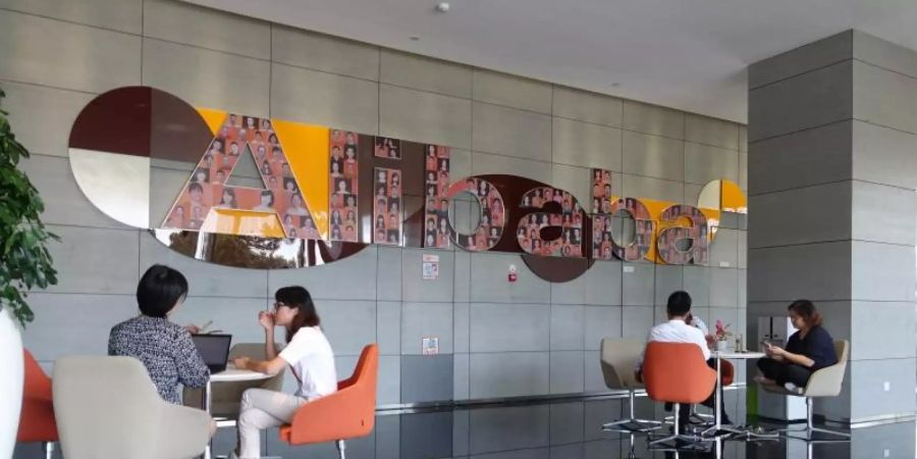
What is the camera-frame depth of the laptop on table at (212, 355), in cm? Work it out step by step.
Opposite edges: (212, 332), (212, 374)
Real span across the line of sight ~ 21.6 cm
Span in the image = 374 - 332 = 42 px
Focal length ~ 750 px
Depth = focal length * real span / span in the image = 750 * 21.6 / 42 = 385.7 cm
